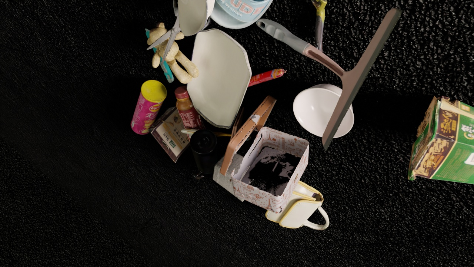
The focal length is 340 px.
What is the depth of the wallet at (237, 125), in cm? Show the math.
Edge pixels: (243, 107), (232, 139)
Actual size ~ 8.4 cm
Size in pixels = sqrt((243 - 232)**2 + (139 - 107)**2) = 34 px
Depth = focal length * actual size / size in pixels = 340 * 8.4 / 34 = 84.0 cm
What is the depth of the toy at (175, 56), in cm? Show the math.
Edge pixels: (160, 22), (185, 83)
Actual size ~ 15.2 cm
Size in pixels = sqrt((185 - 160)**2 + (83 - 22)**2) = 66 px
Depth = focal length * actual size / size in pixels = 340 * 15.2 / 66 = 78.3 cm
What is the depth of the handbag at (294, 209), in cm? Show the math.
Edge pixels: (265, 216), (328, 216)
Actual size ~ 17.4 cm
Size in pixels = 328 - 265 = 63 px
Depth = focal length * actual size / size in pixels = 340 * 17.4 / 63 = 93.9 cm
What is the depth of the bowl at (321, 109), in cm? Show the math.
Edge pixels: (293, 111), (353, 111)
Actual size ~ 11.6 cm
Size in pixels = 353 - 293 = 60 px
Depth = focal length * actual size / size in pixels = 340 * 11.6 / 60 = 65.7 cm
